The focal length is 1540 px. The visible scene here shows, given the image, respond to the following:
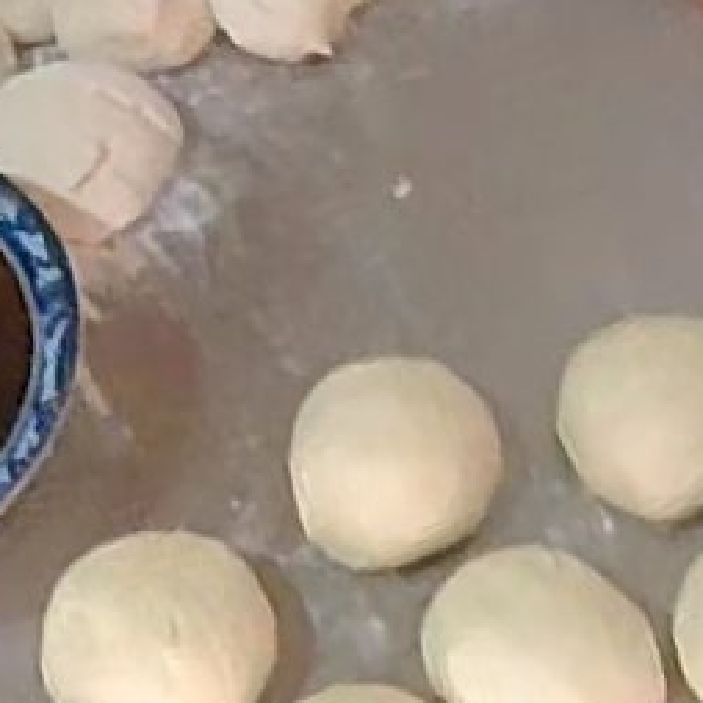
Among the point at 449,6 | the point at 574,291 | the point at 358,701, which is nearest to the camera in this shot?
the point at 358,701

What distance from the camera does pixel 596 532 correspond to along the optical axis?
1.726 feet

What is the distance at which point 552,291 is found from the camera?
1.921 feet

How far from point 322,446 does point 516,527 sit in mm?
76

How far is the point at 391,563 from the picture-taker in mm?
514

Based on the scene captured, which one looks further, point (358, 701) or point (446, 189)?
point (446, 189)

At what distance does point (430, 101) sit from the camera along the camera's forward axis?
0.629 metres

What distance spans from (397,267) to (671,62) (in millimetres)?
152

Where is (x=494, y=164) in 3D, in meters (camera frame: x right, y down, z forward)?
(0.057, -0.075, 0.611)

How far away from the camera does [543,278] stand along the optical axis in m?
0.587

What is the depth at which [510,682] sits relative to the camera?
0.471 metres

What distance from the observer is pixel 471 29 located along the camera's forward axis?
0.645m

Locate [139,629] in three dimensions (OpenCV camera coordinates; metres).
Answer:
(-0.062, 0.081, 0.471)

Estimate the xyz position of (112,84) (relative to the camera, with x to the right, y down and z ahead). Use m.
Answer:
(-0.092, -0.103, 0.595)

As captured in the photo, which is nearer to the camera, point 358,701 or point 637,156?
point 358,701

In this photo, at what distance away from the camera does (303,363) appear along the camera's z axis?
22.50 inches

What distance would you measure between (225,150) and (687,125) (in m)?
0.188

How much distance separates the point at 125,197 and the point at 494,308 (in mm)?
146

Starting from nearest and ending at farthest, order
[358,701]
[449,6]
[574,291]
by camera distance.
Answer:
[358,701] < [574,291] < [449,6]

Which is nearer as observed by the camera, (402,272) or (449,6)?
(402,272)

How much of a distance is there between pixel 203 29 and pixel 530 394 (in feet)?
0.676

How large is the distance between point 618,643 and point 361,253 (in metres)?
0.192

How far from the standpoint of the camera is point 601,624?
0.469 meters
